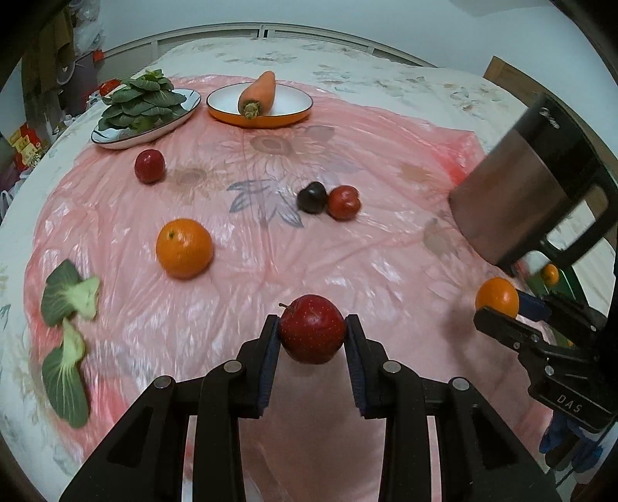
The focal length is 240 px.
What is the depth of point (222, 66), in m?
0.42
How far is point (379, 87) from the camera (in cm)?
52.0
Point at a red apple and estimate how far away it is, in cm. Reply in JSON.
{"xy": [312, 326], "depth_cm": 9.9}
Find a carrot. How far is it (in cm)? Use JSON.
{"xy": [256, 100], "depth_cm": 25.2}
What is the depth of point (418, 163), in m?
0.31
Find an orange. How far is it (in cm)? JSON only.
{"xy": [183, 248], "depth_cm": 14.7}
